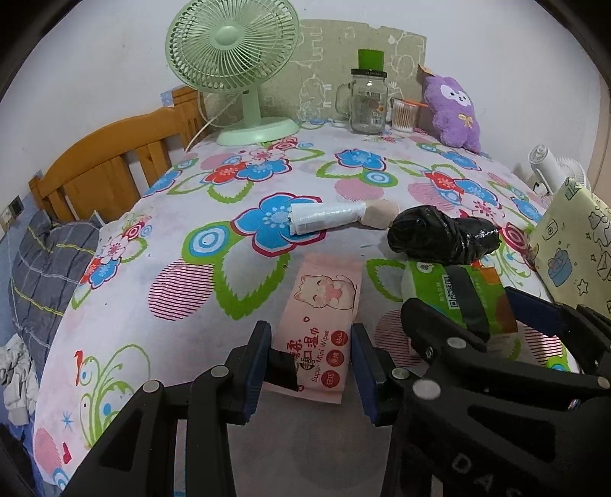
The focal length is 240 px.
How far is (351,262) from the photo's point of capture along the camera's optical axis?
0.156 meters

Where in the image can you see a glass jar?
(367, 103)

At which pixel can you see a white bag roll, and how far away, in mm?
(325, 218), 182 mm

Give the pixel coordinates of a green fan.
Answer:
(233, 69)

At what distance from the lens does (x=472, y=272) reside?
0.405 ft

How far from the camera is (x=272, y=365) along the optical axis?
0.342 ft

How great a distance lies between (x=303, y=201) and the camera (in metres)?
0.226

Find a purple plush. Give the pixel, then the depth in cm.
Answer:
(455,111), 36.2 cm

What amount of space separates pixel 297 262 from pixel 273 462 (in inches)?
5.08

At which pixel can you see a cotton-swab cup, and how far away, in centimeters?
(404, 115), 42.3 centimeters

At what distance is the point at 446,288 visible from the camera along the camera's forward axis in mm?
118

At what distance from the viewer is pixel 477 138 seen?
1.245 ft

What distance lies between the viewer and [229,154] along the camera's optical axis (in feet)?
1.130

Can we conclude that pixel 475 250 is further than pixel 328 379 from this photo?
Yes

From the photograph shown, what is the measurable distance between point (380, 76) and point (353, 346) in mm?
467

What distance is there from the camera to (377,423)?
62 millimetres

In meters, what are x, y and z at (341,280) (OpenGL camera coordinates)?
(0.020, -0.008, -0.141)

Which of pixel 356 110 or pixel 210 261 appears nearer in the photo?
pixel 210 261

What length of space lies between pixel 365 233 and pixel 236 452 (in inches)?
6.98

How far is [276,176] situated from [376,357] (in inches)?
9.59

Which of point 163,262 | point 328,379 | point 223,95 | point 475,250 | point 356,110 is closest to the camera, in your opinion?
point 328,379

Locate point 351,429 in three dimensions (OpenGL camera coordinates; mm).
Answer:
(21, -78, -92)
